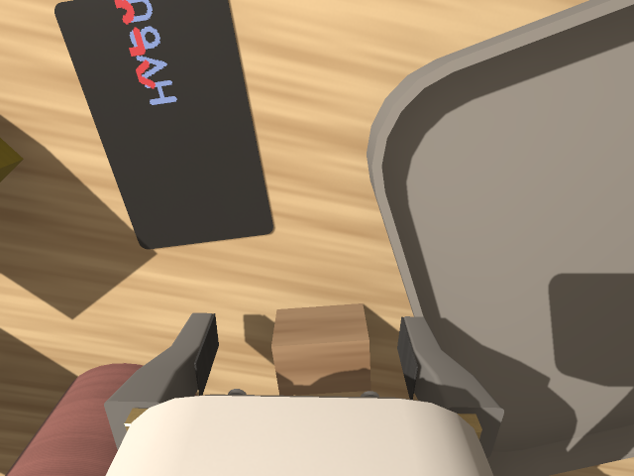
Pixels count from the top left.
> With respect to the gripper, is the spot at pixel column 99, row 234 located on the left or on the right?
left
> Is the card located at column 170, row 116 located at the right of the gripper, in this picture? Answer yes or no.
no
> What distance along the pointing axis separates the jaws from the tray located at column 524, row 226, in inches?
0.7 in
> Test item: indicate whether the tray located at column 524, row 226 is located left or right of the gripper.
right
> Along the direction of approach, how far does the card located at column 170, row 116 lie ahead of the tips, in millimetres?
18 mm
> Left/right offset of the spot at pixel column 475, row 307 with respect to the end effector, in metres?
right by 0.070 m
